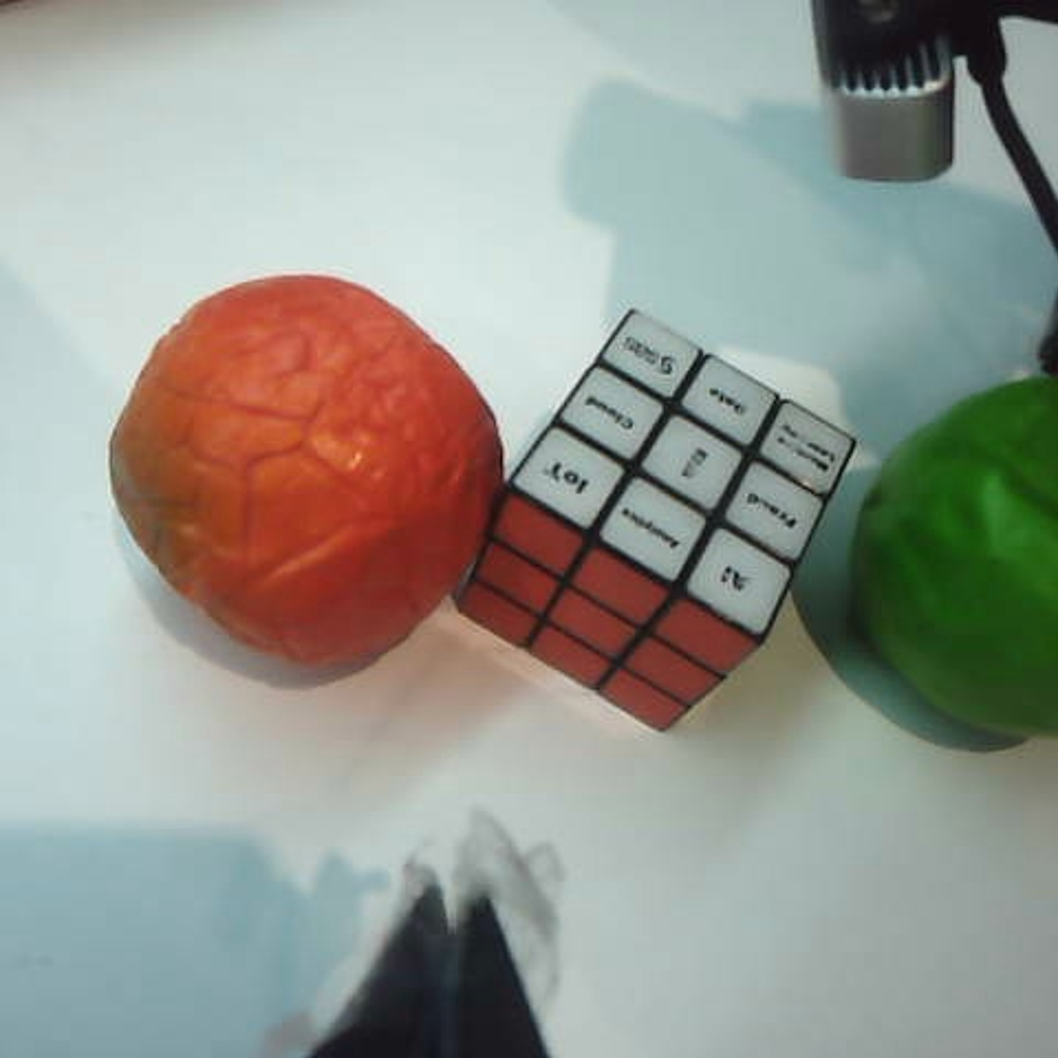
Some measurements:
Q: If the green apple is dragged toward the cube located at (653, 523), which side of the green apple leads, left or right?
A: Left.
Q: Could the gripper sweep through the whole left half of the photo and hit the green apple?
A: No.
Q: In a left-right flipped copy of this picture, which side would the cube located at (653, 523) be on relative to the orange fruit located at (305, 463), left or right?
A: Left.
